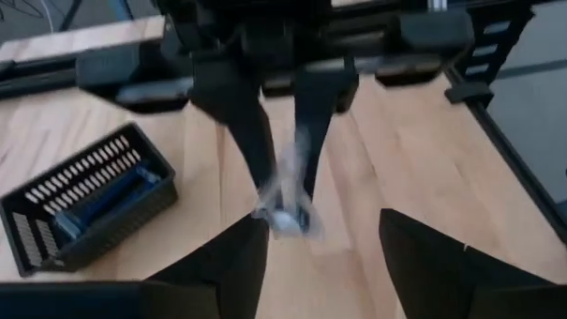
Is the black basket at pixel column 53, row 190 found on the right side of the jaws from the camera's view?
Answer: no
Is the gripper going to be short of the black basket at pixel column 53, row 190 even after moving 30 cm in the direction it points?
Answer: no
